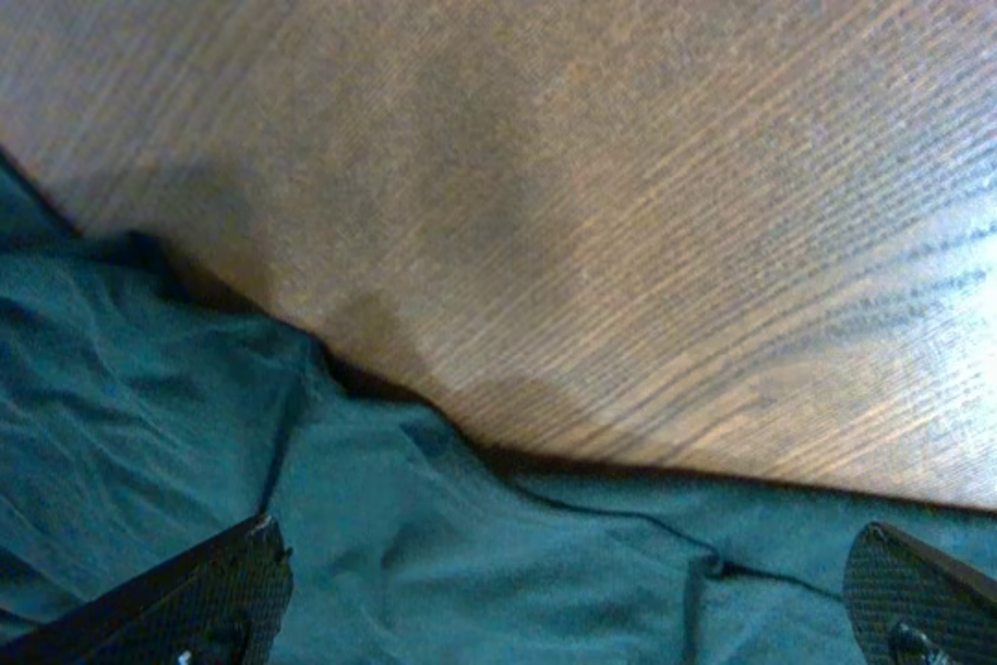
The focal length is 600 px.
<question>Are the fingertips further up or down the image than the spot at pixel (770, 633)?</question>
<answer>up</answer>
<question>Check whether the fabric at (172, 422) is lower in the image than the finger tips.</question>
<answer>no</answer>
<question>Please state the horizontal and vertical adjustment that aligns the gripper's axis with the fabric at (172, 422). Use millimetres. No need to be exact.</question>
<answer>left 149 / down 53</answer>
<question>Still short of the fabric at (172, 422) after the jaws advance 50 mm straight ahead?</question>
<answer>yes</answer>
